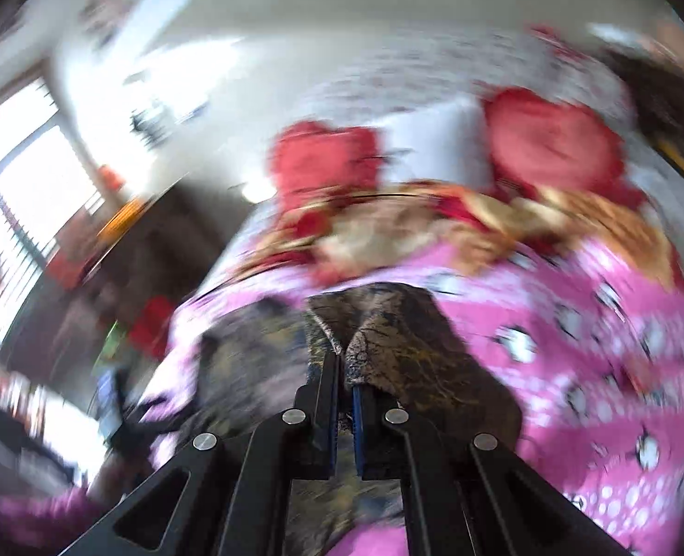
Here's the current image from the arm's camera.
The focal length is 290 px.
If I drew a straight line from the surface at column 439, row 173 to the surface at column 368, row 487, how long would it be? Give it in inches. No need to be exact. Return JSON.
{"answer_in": 27}
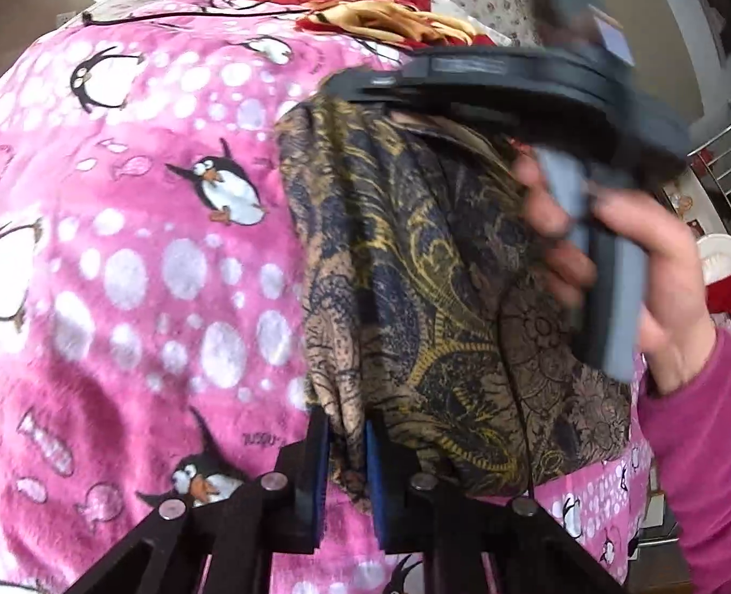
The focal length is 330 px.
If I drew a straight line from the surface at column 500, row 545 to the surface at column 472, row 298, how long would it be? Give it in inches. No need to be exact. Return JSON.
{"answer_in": 5}
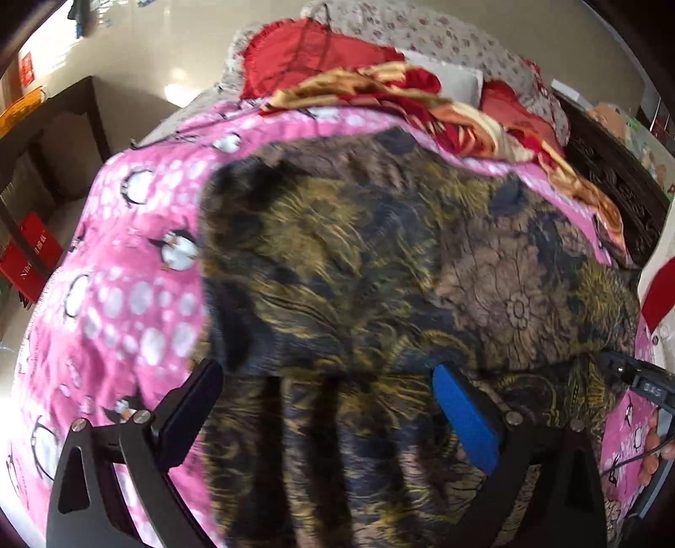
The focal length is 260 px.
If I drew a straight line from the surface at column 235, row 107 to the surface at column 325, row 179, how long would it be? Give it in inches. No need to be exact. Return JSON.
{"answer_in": 17}
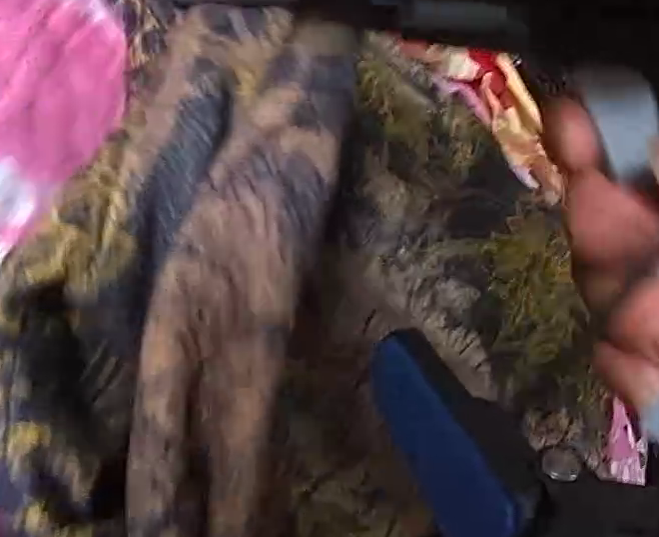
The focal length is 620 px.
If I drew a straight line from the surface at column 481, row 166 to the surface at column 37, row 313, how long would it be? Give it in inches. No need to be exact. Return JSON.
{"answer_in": 10}
